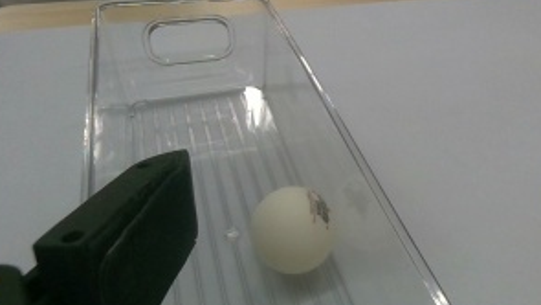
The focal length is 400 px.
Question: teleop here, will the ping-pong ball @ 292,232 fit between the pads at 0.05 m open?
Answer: Yes.

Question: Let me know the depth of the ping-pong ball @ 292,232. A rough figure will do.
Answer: Depth: 17 cm.

